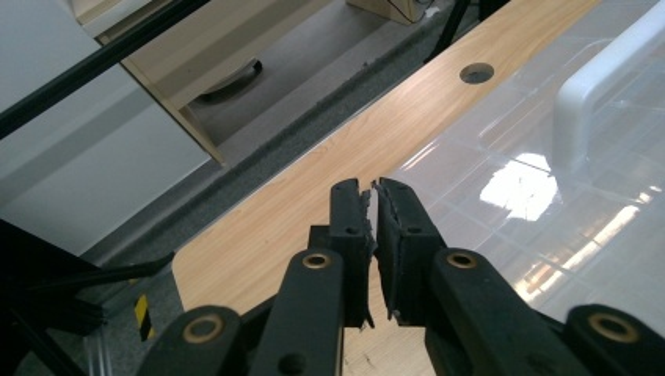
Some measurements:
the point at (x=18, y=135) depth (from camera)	1.1 meters
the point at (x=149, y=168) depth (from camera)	1.4 meters
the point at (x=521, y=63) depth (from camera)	0.5 meters
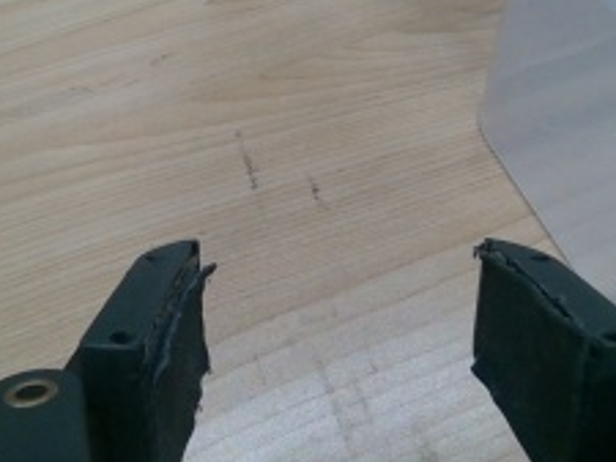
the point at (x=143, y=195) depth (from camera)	0.2 meters
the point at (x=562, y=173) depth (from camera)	0.2 meters
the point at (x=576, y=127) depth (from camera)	0.2 meters
